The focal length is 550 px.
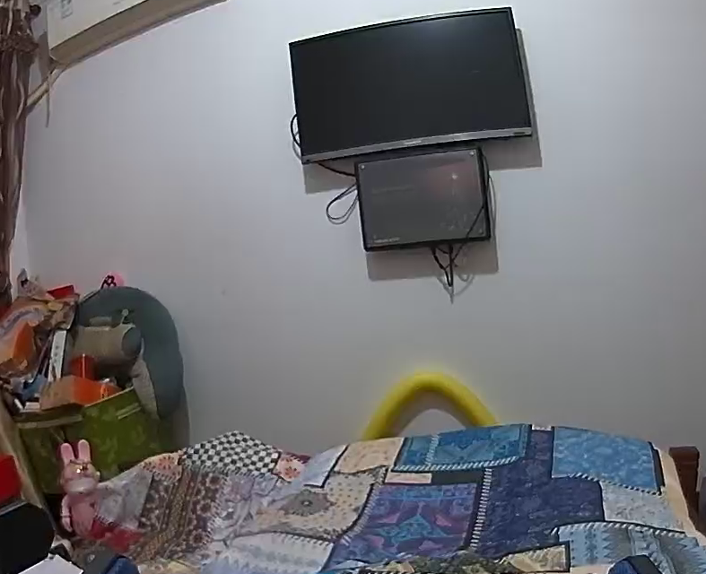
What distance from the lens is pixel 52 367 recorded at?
1751 millimetres

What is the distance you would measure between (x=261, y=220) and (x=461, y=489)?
1256 mm

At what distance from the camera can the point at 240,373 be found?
1.945 m

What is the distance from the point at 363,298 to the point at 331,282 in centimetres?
12.0

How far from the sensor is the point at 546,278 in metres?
1.653

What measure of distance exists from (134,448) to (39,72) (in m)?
1.779

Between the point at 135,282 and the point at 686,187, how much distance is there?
197.0 cm

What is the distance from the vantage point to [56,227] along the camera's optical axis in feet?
7.031

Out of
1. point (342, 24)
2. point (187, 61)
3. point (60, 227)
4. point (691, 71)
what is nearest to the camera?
point (691, 71)

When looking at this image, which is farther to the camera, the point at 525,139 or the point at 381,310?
the point at 381,310

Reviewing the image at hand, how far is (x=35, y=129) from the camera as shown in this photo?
85.03 inches

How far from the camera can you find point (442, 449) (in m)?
1.019

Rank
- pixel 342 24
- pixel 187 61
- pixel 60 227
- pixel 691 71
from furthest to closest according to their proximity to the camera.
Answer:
pixel 60 227, pixel 187 61, pixel 342 24, pixel 691 71

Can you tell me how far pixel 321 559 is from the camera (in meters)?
0.752

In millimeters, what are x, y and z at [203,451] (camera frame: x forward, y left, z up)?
(1217, 352, -372)

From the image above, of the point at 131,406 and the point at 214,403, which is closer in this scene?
the point at 131,406

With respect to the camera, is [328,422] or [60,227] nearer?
[328,422]

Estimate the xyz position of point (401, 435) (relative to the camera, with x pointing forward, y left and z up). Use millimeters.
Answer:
(1782, -160, -487)

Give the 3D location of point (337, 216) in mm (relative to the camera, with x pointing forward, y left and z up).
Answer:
(1821, 50, 233)

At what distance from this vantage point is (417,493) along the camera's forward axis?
922mm

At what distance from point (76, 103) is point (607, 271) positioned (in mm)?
2147

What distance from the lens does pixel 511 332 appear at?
169.3 cm

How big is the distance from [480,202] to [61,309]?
59.96 inches
